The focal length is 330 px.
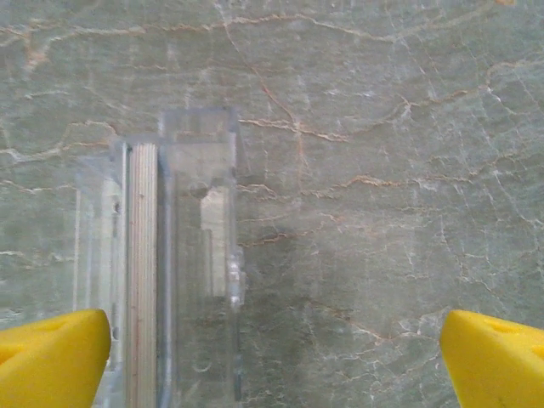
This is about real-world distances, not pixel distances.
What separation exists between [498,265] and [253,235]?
14.3cm

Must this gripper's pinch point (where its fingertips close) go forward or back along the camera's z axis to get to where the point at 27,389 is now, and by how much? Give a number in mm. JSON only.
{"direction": "back", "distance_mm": 29}

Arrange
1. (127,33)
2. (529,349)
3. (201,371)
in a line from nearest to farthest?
(529,349) → (201,371) → (127,33)

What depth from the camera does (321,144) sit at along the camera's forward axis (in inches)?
7.79

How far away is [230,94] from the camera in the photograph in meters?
0.200

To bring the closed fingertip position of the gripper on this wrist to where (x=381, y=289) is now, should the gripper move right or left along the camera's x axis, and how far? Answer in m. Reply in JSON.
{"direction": "right", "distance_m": 0.060}

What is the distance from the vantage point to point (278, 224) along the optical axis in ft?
0.627

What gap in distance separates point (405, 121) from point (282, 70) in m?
0.081

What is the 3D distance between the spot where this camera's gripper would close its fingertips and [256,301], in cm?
9.5

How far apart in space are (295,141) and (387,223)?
0.072 metres

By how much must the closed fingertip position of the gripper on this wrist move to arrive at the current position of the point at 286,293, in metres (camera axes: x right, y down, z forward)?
(0.006, 0.017, 0.093)

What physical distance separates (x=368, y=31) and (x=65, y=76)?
188mm

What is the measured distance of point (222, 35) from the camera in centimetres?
20.5

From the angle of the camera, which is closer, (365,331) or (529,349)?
(529,349)

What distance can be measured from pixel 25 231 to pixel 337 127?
189 mm

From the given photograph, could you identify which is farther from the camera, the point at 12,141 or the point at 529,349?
the point at 12,141

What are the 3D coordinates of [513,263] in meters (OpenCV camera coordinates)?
(0.139, 0.037, 0.192)

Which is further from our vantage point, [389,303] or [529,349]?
[389,303]

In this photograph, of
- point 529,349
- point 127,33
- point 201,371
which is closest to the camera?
point 529,349

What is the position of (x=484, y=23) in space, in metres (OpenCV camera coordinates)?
(0.134, -0.114, 0.211)

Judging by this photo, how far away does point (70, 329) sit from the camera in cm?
7.8

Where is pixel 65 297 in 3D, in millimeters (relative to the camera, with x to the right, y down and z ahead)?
(-117, 54, 182)

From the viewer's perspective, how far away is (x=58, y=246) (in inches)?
7.31

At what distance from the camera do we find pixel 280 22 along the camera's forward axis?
207 mm

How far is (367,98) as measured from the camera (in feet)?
0.664

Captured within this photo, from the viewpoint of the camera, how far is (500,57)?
0.683 ft
